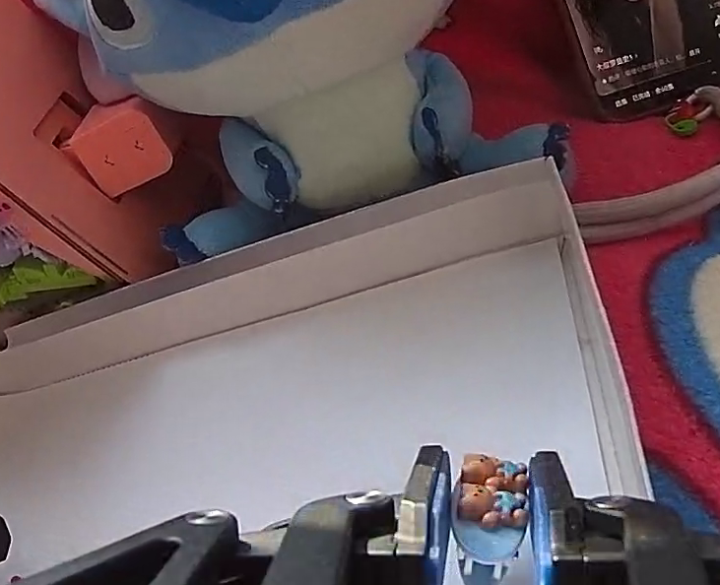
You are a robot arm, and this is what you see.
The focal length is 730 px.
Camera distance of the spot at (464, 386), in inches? 8.8 in
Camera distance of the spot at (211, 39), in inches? 8.9 in
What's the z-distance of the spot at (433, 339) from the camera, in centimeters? 24.3 cm
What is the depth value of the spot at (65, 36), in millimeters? 329 mm
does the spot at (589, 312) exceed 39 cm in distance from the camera nope
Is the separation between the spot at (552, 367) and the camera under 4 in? nope
